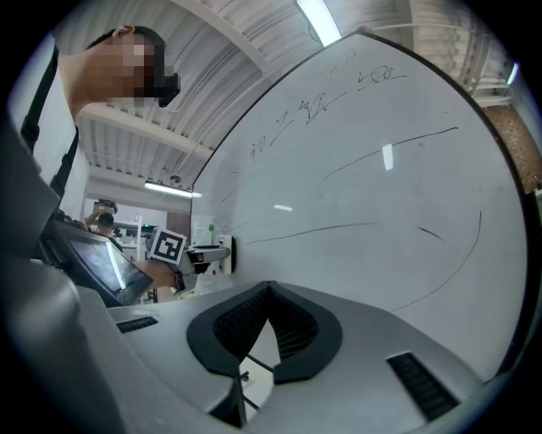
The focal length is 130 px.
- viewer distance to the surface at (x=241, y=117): 19.3 in
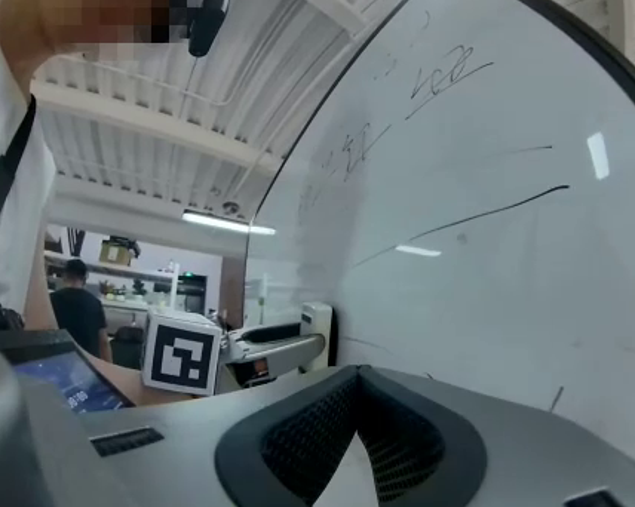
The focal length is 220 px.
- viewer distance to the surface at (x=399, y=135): 9.5 in
